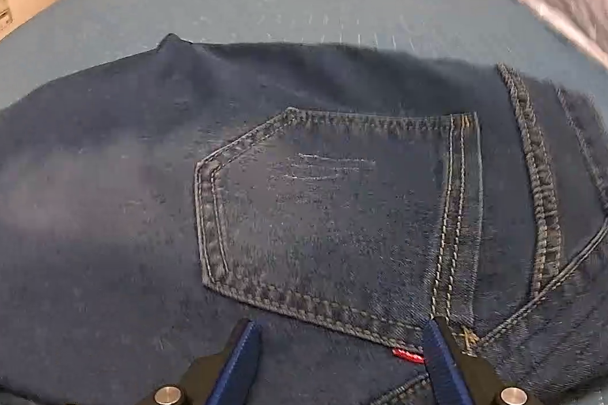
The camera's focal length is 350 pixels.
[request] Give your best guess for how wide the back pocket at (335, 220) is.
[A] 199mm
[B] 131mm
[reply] [B] 131mm
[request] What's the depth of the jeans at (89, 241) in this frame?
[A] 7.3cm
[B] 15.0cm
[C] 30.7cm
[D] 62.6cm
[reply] [B] 15.0cm
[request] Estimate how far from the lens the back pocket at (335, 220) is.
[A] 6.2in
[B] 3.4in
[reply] [A] 6.2in
